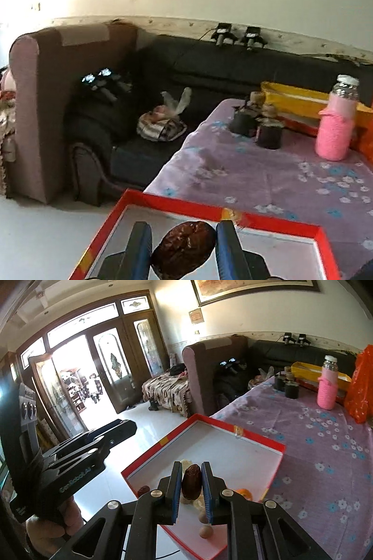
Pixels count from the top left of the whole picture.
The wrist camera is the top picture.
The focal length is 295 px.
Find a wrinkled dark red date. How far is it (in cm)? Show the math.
Position in the image: (183, 254)
Endpoints: (154, 274), (211, 226)
Apparent size = sqrt((211 - 154)^2 + (274 - 226)^2) = 75 px
Physical size ≈ 3.1 cm
Distance = focal length * physical size / apparent size = 295 * 3.1 / 75 = 12.2 cm
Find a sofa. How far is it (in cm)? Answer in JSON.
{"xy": [111, 117], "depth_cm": 142.0}
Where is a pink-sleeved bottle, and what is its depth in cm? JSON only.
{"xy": [338, 122], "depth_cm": 55.9}
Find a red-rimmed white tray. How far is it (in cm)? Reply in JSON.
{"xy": [324, 256], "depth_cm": 31.2}
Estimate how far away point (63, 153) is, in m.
1.496
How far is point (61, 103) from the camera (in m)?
1.374
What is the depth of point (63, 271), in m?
1.132
